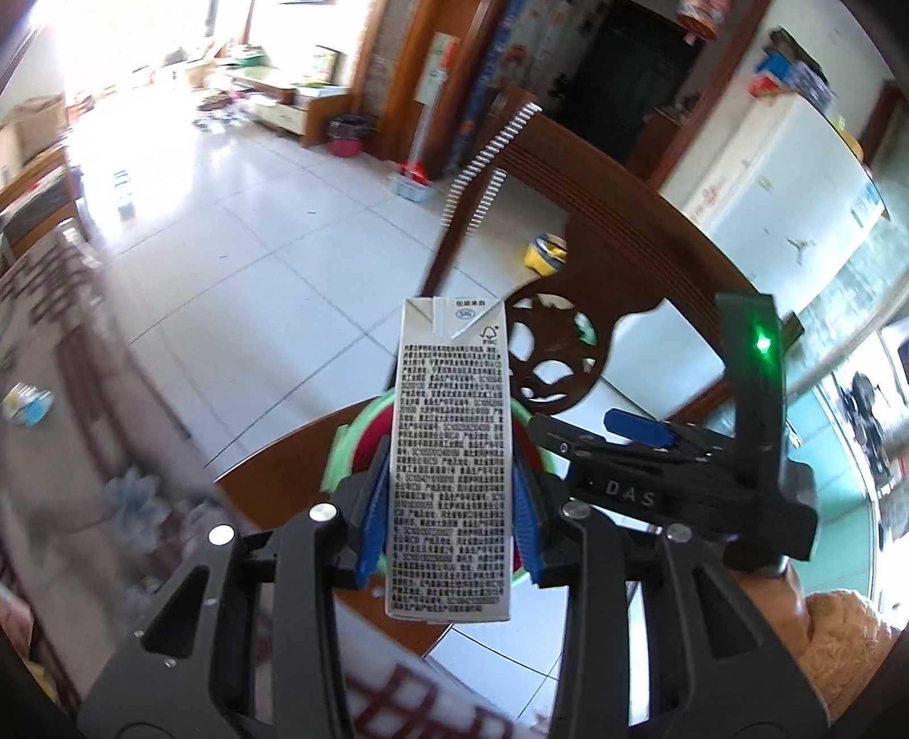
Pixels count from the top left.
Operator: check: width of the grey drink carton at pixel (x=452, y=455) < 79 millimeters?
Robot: yes
